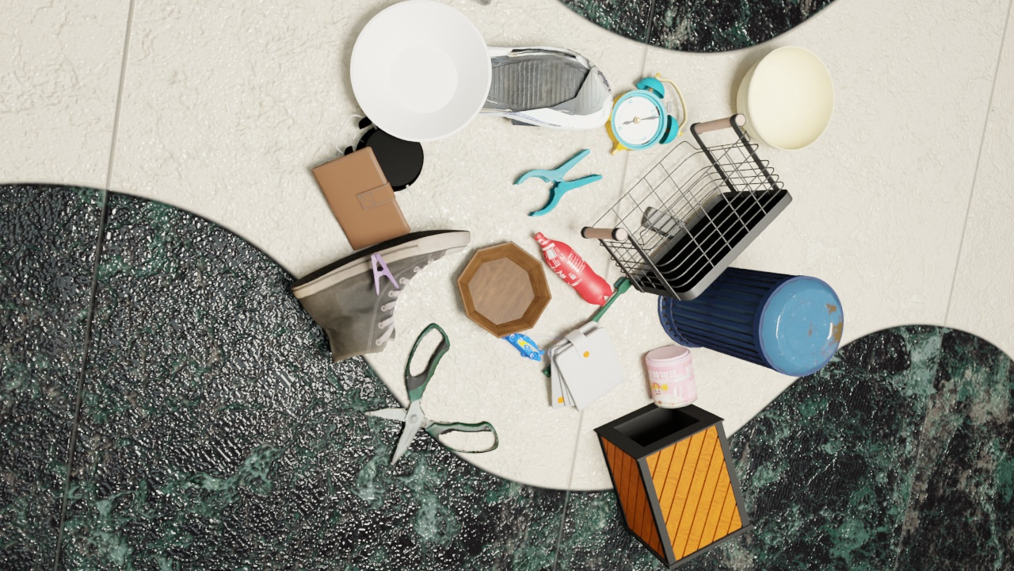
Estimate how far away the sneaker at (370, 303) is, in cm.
93.8
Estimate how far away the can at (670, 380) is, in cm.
108.9
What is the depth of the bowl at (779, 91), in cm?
108.7
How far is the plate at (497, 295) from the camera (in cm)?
100.4
